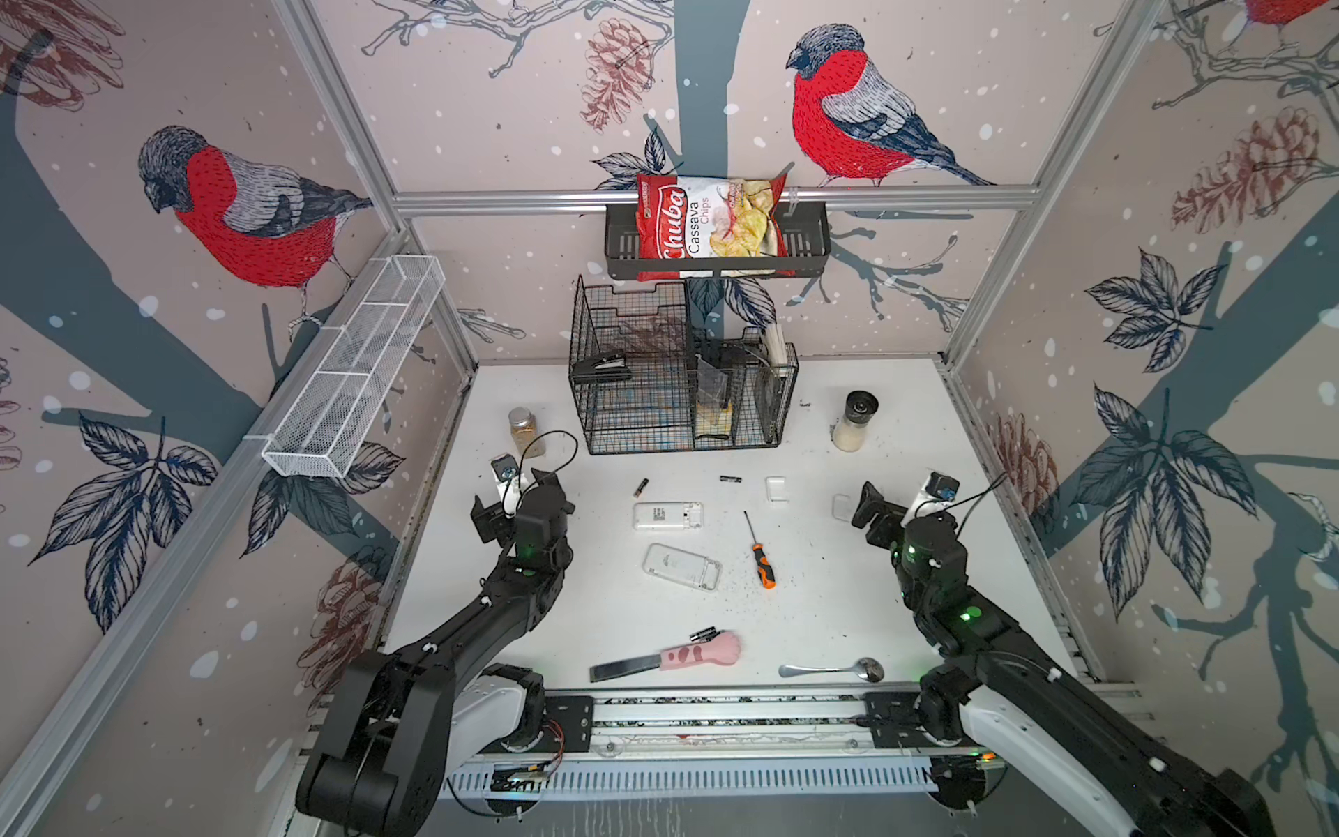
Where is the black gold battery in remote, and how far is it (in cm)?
(706, 635), 82.2 cm
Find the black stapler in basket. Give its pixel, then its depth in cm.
(602, 368), 91.1 cm
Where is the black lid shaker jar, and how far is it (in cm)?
(860, 406), 99.2 cm
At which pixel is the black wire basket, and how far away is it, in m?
(637, 379), 0.887 m
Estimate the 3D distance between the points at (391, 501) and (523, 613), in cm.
54.0
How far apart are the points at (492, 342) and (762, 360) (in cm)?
67.7
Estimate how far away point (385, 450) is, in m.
0.95
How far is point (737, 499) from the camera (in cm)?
99.4
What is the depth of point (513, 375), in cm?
124.1
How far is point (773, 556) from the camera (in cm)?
92.0
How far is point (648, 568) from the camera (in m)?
0.89
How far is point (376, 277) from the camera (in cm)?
86.9
